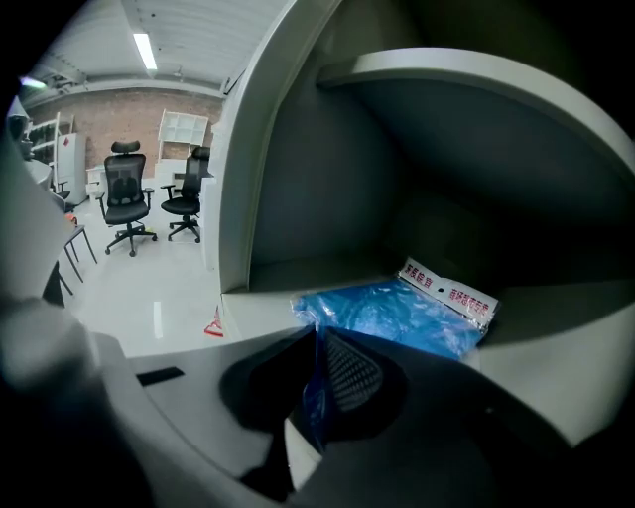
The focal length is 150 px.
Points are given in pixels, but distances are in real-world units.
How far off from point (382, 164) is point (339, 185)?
0.099 m

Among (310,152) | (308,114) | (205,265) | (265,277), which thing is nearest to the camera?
(308,114)

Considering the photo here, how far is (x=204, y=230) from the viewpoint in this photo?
110.2 cm

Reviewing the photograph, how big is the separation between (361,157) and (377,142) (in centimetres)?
3.9

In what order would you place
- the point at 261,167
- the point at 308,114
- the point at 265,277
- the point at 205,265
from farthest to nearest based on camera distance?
the point at 205,265 > the point at 265,277 > the point at 308,114 > the point at 261,167

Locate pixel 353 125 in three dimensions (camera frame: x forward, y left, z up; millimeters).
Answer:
(135, -37, 144)

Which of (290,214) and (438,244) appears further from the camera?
(438,244)

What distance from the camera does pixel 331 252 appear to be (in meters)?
0.250

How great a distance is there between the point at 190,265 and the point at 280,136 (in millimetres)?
1778

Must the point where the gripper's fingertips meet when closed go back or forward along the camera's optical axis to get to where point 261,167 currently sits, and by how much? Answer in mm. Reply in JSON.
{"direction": "back", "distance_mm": 25}

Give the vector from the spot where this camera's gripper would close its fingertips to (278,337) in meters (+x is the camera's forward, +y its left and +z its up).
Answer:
(-0.024, 0.019, 0.002)

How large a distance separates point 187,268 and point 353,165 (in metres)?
1.777

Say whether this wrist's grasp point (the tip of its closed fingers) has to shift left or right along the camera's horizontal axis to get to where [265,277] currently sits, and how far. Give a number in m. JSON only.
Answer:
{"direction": "left", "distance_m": 0.052}

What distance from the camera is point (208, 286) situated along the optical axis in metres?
1.155

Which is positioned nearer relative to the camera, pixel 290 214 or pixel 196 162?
pixel 290 214

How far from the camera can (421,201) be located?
1.087 feet

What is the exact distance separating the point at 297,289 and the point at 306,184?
0.359 feet

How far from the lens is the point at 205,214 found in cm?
104.7

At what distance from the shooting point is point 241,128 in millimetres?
63

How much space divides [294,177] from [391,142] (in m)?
0.180

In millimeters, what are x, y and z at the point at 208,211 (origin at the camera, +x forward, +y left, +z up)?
(1047, 923, 351)

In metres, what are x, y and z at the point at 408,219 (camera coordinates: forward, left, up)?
(0.362, -0.232, 0.092)

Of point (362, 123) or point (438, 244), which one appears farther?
point (438, 244)

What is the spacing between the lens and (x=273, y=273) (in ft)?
0.533

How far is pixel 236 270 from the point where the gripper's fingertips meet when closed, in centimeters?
7.4

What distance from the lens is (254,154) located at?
0.246ft

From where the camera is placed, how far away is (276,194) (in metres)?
0.132
